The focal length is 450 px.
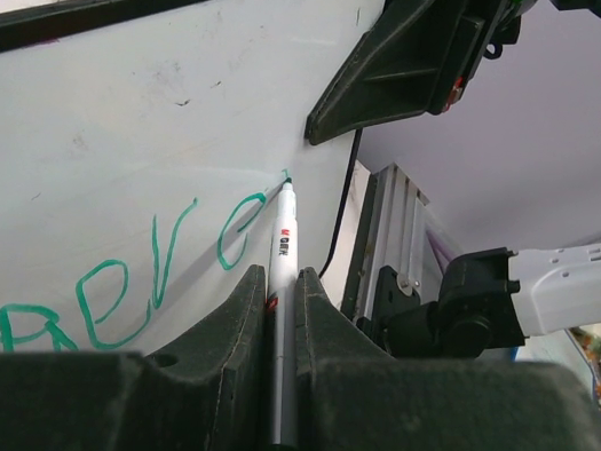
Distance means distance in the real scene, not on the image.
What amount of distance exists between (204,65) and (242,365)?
92mm

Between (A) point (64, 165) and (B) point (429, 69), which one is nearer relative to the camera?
(A) point (64, 165)

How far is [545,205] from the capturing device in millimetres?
672

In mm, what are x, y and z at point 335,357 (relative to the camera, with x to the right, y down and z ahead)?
(6, 24, 81)

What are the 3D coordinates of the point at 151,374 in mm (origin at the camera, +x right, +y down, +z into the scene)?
(-13, 13, 40)

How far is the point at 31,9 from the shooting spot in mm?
91

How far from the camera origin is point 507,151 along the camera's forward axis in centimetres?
63.1

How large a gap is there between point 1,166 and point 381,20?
0.161 metres

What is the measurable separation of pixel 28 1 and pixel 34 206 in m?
0.327

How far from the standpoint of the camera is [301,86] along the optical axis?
18.1 centimetres

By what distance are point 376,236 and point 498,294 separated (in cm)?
22.2

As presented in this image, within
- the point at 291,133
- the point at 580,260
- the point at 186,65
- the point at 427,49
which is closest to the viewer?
the point at 186,65

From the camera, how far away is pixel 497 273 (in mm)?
390

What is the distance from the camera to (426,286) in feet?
1.981

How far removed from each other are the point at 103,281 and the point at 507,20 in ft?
0.860

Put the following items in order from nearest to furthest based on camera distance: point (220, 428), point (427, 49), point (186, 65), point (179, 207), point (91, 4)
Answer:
point (220, 428) < point (91, 4) < point (186, 65) < point (179, 207) < point (427, 49)

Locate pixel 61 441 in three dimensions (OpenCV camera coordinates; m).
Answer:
(-0.016, 0.015, 0.030)

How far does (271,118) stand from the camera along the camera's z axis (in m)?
0.175

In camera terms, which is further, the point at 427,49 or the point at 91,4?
the point at 427,49

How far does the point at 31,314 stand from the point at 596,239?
77.8cm

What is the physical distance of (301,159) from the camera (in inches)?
8.33

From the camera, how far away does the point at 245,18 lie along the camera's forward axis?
138mm

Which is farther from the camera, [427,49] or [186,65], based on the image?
[427,49]
